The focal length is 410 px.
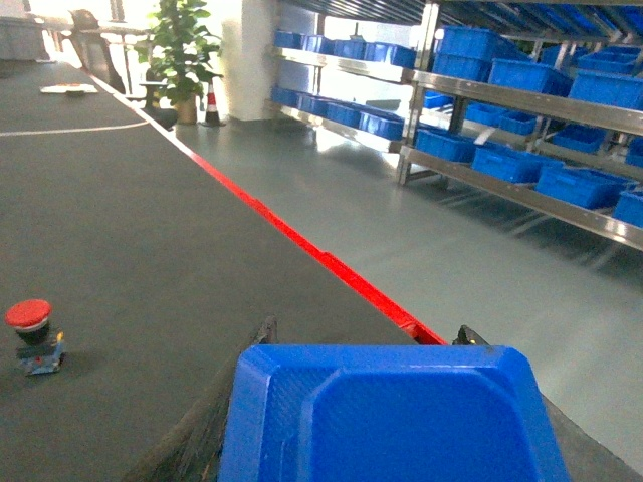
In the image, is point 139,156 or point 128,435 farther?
point 139,156

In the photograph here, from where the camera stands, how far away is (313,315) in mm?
578

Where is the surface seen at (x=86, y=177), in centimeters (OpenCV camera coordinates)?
(-56.9, -17.4, 94.8)

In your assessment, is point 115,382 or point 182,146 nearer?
point 115,382

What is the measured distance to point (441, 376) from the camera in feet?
0.206

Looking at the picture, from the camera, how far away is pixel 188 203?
0.878m

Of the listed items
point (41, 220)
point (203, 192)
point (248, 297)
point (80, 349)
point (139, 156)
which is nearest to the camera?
point (80, 349)

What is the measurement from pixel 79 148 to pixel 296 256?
0.799 meters

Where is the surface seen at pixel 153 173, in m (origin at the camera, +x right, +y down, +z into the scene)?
(-0.439, -0.195, 1.010)

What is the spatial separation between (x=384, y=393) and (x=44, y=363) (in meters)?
0.494

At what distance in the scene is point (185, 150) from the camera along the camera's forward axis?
1.174 metres

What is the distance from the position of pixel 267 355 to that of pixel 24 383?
1.599ft

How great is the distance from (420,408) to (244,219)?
0.799 metres

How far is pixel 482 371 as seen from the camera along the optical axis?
6.3cm

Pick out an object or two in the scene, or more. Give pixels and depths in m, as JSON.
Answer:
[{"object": "dark conveyor belt", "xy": [151, 230], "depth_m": 0.758}, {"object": "red-capped push button", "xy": [33, 336], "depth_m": 0.415}]

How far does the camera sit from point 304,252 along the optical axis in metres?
0.735

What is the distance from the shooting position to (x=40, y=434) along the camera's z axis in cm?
38.0

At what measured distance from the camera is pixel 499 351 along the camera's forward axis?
0.071m
